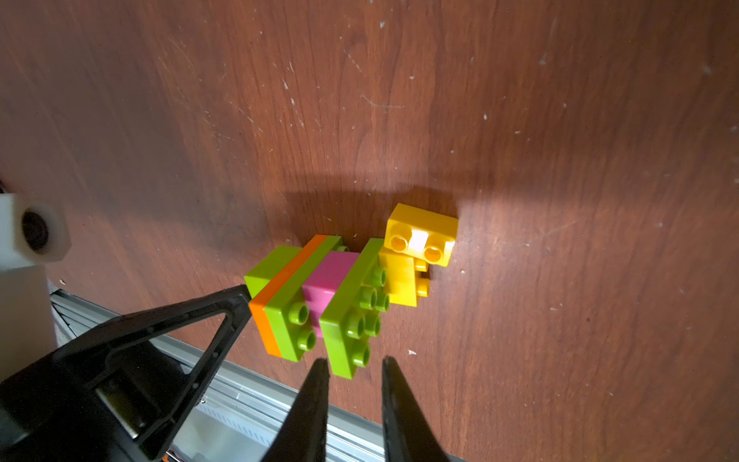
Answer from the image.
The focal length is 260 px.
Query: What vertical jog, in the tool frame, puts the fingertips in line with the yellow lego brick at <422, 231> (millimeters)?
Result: You'd move 33 millimeters up.
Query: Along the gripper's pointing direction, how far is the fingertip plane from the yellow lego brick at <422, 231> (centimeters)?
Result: I'd say 4.2 centimeters.
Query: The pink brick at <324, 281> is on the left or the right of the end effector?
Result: Left for the pink brick at <324, 281>.
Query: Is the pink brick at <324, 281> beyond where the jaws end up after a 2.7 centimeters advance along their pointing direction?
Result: Yes.
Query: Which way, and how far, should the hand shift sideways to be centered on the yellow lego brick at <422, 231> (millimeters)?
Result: Maybe 28 millimeters right.
